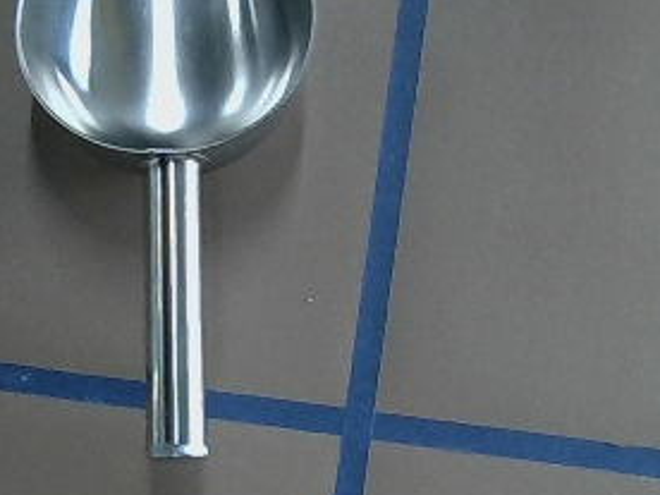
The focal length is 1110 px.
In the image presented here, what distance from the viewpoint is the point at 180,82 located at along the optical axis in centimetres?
37.5

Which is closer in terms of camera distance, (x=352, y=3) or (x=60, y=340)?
(x=60, y=340)

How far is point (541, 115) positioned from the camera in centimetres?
40.4

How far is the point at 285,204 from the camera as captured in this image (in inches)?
15.54

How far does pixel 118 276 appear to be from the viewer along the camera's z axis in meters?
0.387

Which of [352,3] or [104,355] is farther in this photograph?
[352,3]

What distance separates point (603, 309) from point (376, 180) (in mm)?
91

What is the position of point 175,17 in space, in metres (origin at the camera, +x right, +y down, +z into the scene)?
(-0.052, -0.077, 0.379)

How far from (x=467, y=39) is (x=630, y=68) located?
58mm

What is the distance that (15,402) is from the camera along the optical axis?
378 millimetres

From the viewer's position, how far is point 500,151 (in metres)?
0.402

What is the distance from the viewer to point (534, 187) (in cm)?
40.0

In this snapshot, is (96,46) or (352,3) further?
(352,3)

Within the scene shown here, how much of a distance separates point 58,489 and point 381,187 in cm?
15.5

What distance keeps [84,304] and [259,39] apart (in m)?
0.109

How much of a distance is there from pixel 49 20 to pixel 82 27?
1.2 centimetres

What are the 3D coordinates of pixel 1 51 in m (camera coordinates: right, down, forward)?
(-0.118, -0.071, 0.398)

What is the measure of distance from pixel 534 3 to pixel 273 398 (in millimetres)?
168

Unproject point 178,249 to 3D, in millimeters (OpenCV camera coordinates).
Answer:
(-47, 1, 342)

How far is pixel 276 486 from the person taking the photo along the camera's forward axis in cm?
37.9

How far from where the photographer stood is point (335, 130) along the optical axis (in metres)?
0.400
